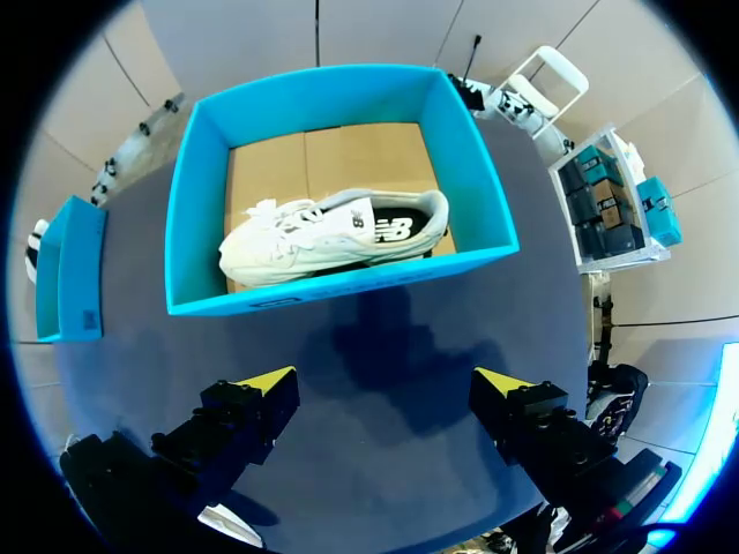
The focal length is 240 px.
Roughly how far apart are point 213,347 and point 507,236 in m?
0.43

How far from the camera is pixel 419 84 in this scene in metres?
0.28

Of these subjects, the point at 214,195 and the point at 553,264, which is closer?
the point at 214,195

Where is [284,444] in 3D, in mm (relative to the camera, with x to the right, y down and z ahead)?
(-157, 251, 293)

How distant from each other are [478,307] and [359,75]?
1.310 ft

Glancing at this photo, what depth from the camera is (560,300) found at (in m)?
0.40

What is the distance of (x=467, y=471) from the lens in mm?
330

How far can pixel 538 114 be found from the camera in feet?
5.14

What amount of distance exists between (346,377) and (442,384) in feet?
0.48

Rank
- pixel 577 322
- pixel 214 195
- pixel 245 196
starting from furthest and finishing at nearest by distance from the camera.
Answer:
pixel 577 322 → pixel 245 196 → pixel 214 195

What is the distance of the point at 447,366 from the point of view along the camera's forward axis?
0.35m

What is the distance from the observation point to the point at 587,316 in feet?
4.45

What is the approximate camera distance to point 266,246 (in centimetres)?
24.8

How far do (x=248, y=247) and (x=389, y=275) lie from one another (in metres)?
0.17

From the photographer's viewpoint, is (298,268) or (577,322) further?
(577,322)

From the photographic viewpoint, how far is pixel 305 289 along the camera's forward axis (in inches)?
7.72

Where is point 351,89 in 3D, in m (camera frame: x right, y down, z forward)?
(-0.051, -0.292, 0.277)

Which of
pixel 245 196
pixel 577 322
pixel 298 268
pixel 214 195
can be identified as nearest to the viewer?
pixel 298 268

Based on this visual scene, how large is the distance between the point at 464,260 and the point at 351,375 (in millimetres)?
222

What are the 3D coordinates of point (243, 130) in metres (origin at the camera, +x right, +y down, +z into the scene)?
(-0.236, -0.253, 0.292)

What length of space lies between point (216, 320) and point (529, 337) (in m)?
0.52

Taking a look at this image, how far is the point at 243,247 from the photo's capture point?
252 millimetres
